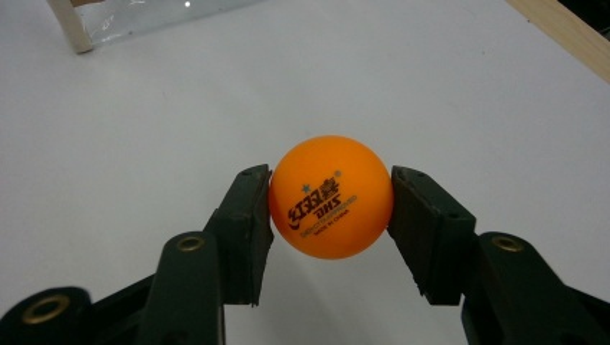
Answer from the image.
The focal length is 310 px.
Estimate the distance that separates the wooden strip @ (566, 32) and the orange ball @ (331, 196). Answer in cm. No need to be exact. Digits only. 36
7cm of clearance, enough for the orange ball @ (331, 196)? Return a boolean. True
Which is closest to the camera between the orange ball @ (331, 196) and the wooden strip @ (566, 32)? orange ball
